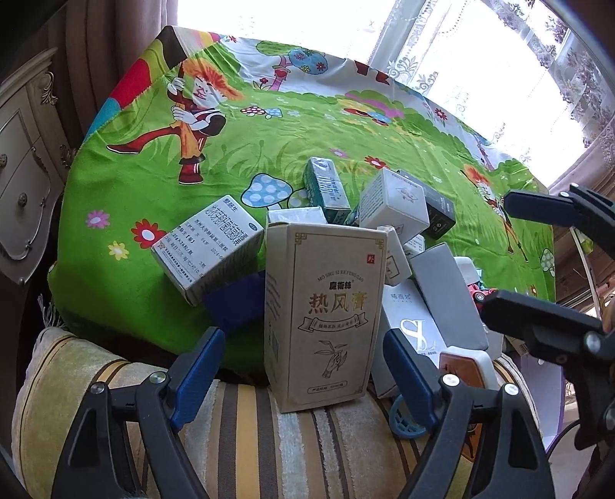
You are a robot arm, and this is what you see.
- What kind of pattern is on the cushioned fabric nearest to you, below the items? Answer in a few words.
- Stripes
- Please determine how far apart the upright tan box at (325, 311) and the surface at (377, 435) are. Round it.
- approx. 0.08 meters
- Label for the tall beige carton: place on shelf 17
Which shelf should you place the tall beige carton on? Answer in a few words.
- Shelf 17
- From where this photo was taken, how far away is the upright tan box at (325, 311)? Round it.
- approx. 0.11 meters
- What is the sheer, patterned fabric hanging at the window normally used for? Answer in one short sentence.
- It is a curtain, used to cover a window and soften the light.
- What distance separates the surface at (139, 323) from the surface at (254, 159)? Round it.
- approx. 0.20 meters
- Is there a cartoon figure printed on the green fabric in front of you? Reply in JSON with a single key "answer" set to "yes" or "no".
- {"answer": "yes"}
